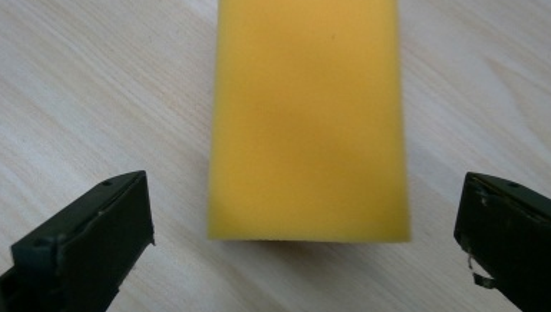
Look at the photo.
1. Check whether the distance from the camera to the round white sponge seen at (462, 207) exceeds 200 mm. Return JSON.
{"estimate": null}
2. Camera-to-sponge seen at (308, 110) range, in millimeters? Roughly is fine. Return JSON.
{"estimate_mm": 106}
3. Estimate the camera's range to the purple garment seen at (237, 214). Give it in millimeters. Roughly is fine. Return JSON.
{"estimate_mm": null}
